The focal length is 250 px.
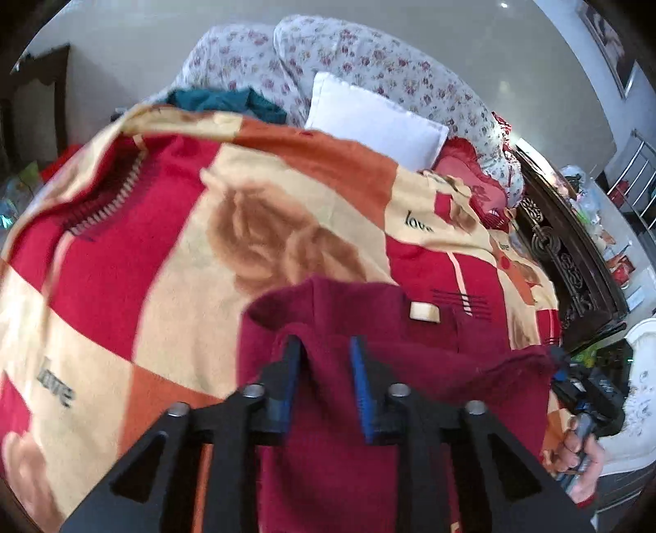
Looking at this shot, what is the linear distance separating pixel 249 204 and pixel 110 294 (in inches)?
5.99

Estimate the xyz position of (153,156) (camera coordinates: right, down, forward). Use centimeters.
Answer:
(-22.2, -15.2, 24.0)

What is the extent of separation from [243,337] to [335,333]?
69 millimetres

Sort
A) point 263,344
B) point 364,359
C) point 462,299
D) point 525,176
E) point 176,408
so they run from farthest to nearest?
point 525,176 > point 462,299 > point 263,344 > point 364,359 > point 176,408

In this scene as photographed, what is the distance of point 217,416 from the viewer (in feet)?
0.22

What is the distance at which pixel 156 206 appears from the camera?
0.680 feet

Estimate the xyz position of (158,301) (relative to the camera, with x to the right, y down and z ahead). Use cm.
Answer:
(-12.5, 1.9, 15.7)

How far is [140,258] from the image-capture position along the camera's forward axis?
0.545 feet

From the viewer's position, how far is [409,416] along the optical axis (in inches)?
2.58

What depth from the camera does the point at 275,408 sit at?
72 millimetres

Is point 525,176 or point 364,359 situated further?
point 525,176

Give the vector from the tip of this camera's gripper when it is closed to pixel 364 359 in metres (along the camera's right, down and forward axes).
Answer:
(0.016, 0.000, -0.031)

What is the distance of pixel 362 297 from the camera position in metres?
0.22

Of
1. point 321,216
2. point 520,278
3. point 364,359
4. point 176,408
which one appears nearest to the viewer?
point 176,408

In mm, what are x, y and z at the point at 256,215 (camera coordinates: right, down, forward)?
(-67, -57, 230)

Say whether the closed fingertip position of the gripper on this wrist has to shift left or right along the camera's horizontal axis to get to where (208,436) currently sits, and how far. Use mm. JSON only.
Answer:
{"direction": "left", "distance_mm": 38}

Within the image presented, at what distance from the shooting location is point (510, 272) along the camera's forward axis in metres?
0.52

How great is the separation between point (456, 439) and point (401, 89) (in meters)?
0.80

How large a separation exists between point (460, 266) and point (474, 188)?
0.50 m

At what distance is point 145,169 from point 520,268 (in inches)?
35.69

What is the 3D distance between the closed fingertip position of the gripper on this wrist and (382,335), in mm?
103

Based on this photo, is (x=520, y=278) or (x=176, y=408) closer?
(x=176, y=408)

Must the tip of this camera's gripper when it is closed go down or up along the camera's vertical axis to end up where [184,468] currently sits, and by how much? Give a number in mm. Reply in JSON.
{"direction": "down", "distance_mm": 19}

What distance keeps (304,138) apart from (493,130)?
2.641ft

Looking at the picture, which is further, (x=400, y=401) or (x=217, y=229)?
(x=217, y=229)

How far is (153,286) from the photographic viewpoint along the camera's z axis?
0.16 meters

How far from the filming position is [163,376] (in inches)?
5.70
